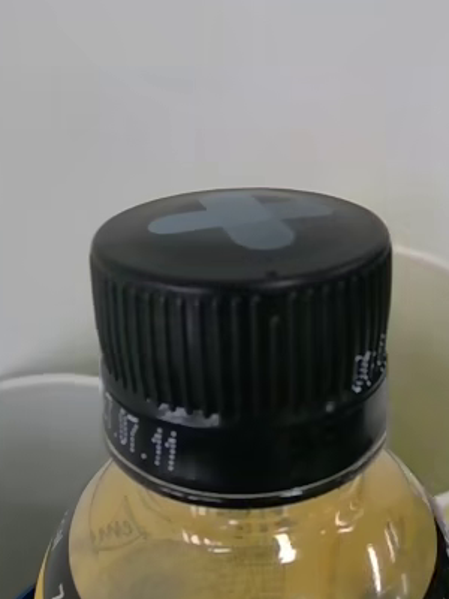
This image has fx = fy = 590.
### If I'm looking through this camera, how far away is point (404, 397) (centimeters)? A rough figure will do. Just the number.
45

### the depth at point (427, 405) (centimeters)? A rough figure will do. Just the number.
43

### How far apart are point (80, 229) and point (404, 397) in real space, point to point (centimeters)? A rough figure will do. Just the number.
28

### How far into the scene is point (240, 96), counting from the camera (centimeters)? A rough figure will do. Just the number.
33

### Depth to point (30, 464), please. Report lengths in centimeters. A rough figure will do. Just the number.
37

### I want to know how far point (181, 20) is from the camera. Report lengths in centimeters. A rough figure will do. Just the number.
29

